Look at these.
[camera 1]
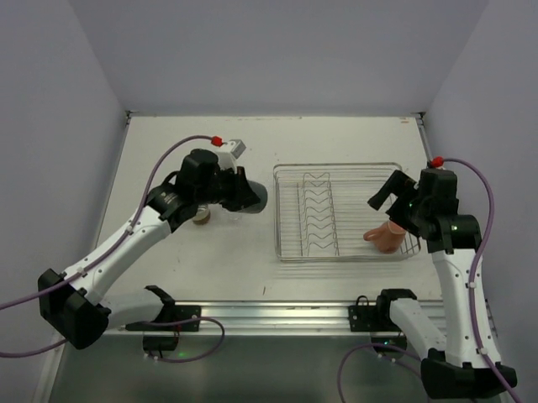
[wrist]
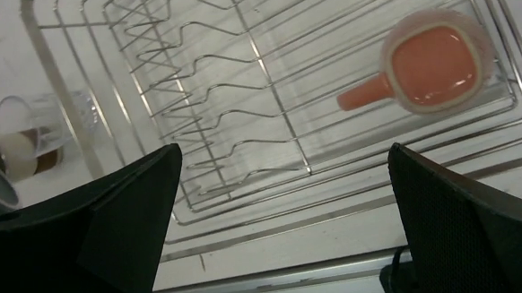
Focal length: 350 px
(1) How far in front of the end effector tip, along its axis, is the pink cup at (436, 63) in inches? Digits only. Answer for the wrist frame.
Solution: 2.4
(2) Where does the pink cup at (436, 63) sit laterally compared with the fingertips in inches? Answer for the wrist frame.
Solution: right 3.4
